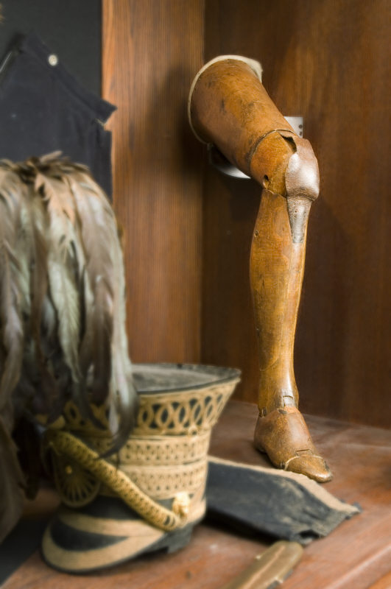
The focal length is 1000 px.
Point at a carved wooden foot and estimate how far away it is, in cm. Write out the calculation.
Pixel: (290, 444)
Opposite edges: (260, 416), (326, 481)
Size in pixels = sqrt((326 - 260)^2 + (481 - 416)^2) = 93 px
True size ≈ 14.1 cm
Depth = focal length * true size / size in pixels = 1000 * 14.1 / 93 = 151.6 cm
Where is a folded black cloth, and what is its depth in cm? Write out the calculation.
Pixel: (272, 502)
Opposite edges: (206, 486), (358, 512)
Size in pixels = sqrt((358 - 206)^2 + (512 - 486)^2) = 154 px
True size ≈ 20.8 cm
Depth = focal length * true size / size in pixels = 1000 * 20.8 / 154 = 135.1 cm
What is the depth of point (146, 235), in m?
2.041
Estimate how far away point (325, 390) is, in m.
1.868
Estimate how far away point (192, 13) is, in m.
1.999
